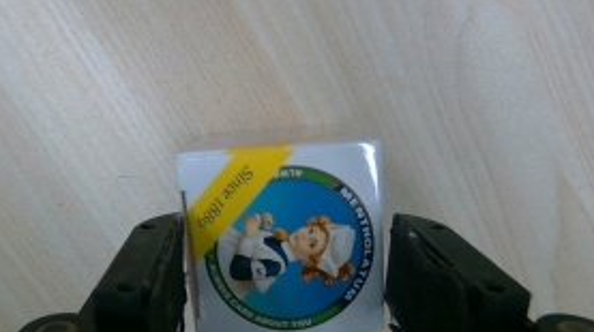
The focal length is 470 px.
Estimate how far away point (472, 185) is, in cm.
16.3
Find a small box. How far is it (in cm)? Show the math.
Pixel: (281, 202)
Endpoints: (190, 248), (382, 235)
Apparent size = sqrt((382 - 190)^2 + (248 - 235)^2) = 192 px
Real size ≈ 4.0 cm
Distance = focal length * real size / apparent size = 470 * 4.0 / 192 = 9.8 cm
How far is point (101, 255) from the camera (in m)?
0.169
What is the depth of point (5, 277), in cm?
17.0
